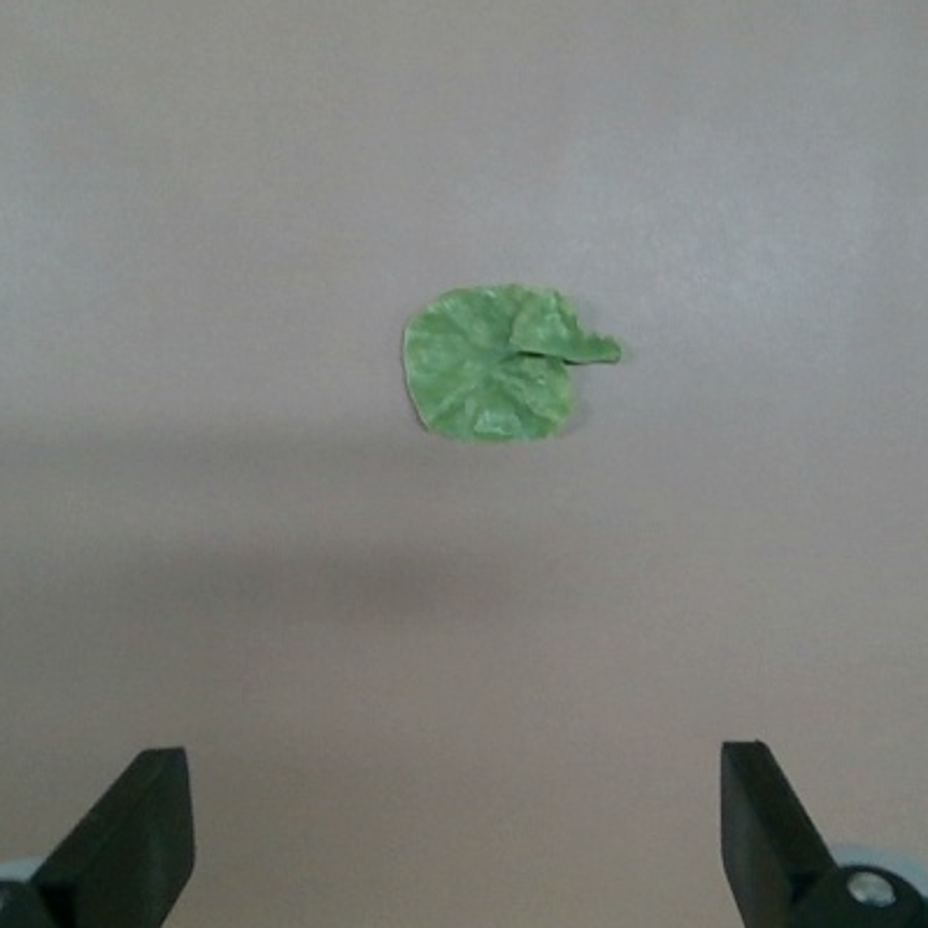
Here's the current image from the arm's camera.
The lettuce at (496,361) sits 0.418 metres from the gripper's fingertips.
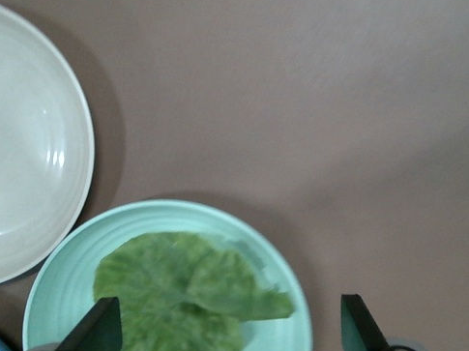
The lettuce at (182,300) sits 0.106 metres from the gripper's fingertips.
